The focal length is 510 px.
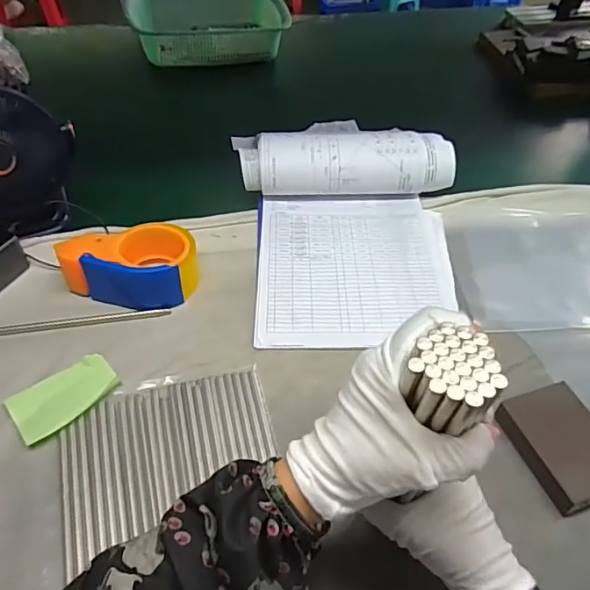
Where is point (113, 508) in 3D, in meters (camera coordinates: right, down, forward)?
(-0.146, 0.172, 0.408)

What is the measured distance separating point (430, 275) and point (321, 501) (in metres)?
0.38

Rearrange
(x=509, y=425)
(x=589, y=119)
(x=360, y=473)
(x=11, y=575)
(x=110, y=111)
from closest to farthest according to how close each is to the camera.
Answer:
(x=360, y=473) < (x=11, y=575) < (x=509, y=425) < (x=589, y=119) < (x=110, y=111)

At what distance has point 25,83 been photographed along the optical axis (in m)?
0.94

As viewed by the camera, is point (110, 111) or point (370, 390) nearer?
point (370, 390)

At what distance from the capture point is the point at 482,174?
0.99m

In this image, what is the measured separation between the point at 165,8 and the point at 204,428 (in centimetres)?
99.0

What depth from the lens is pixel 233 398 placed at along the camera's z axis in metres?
0.48

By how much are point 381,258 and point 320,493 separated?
1.274 ft

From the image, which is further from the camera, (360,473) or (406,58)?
(406,58)

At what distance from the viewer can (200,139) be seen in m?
1.16

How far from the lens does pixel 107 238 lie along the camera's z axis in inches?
22.14

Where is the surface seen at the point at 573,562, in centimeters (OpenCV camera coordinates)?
(21.0, 20.1, 38.2)

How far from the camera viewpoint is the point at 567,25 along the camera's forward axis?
109.4 centimetres

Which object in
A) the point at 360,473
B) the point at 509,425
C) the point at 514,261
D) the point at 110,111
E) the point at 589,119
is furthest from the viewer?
the point at 110,111

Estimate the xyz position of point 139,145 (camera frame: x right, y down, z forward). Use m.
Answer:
(-0.339, -0.325, 1.104)

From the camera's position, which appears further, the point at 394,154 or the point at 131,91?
the point at 131,91

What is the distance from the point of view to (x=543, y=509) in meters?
0.41

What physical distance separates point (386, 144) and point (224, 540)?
541mm

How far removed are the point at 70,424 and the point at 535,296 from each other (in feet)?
1.66

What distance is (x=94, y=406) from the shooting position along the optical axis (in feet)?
1.54

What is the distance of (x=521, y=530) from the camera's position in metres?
0.40

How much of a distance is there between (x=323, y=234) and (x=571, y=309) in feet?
0.97
